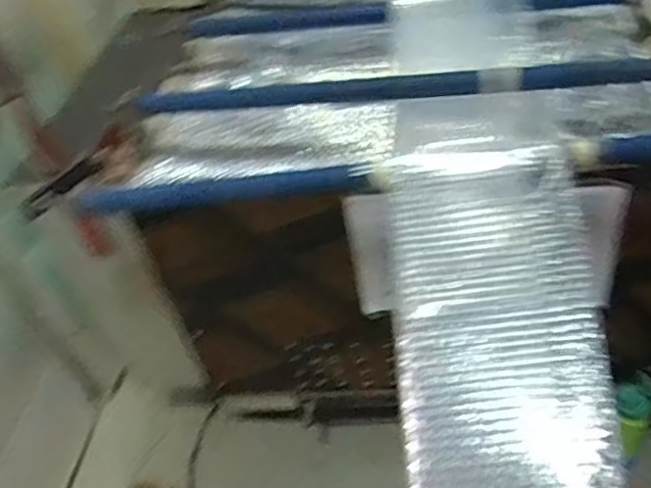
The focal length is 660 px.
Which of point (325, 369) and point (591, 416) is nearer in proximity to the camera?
point (591, 416)

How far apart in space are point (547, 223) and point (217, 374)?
88.4 centimetres

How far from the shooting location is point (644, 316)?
1181 mm

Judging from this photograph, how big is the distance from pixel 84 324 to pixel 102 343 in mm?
60

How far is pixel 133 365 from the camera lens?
155.6 cm

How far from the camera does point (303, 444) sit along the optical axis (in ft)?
4.908

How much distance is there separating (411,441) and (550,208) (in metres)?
0.314

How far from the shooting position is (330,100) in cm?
107.8

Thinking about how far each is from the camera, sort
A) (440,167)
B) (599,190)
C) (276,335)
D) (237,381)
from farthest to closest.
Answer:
1. (237,381)
2. (276,335)
3. (599,190)
4. (440,167)

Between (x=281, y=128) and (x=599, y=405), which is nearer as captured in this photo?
(x=599, y=405)

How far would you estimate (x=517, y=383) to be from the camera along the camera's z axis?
702 millimetres

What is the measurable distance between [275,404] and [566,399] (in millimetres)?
904

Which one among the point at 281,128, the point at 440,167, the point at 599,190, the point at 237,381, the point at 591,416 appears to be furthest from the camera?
the point at 237,381

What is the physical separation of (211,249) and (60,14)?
817 mm

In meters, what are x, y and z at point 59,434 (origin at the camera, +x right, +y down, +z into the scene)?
(-0.559, 0.405, 1.483)

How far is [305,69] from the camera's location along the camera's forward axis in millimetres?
1298

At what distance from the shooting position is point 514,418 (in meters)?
0.686

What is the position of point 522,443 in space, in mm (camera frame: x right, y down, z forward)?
(206, 208, 674)

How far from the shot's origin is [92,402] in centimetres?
160.8

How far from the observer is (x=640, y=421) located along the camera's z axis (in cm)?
125.7

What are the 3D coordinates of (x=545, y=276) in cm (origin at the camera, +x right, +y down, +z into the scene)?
(25.2, 3.8, 72.8)

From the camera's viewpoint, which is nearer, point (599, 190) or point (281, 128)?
point (599, 190)

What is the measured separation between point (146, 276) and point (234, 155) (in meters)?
0.309
